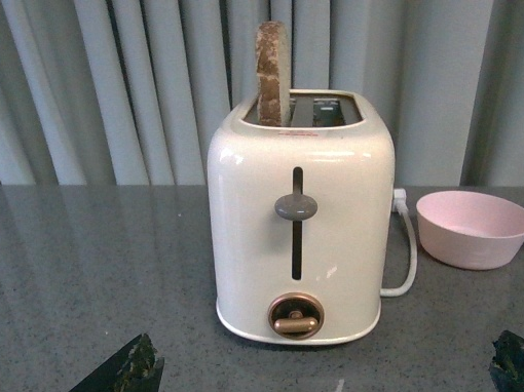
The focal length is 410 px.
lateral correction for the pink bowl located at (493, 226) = right
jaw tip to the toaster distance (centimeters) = 15.5
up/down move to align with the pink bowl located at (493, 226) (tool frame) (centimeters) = 13.9 down
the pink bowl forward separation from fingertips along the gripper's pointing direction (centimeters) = 34.2
